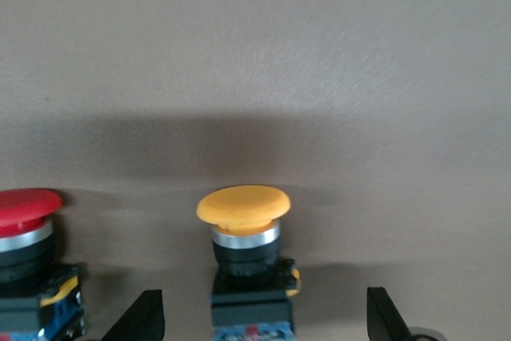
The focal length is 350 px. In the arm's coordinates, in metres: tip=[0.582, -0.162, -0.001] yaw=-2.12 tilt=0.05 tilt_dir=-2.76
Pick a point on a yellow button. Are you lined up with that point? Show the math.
Yellow button: at (243, 208)
Where the gripper would land: (265, 294)
Offset right in the picture ~ -0.008 m
Offset up in the picture ~ 0.046 m
Picture right, in the arm's axes = (cos(yaw), sin(yaw)) = (cos(-2.12), sin(-2.12)) = (-0.522, -0.853)
Picture up, in the arm's axes = (-sin(yaw), cos(yaw)) = (0.853, -0.522)
Move = offset right * picture right + offset up * picture up = -0.008 * (-0.522, -0.853) + 0.046 * (0.853, -0.522) = (0.043, -0.017) m
Goal = tip + move = (0.582, -0.162) + (0.043, -0.017) = (0.625, -0.179) m
Distance to move = sqrt(0.043**2 + (-0.017)**2) = 0.046 m
Lined up (within 0.02 m)? 0.046 >= 0.02, so no
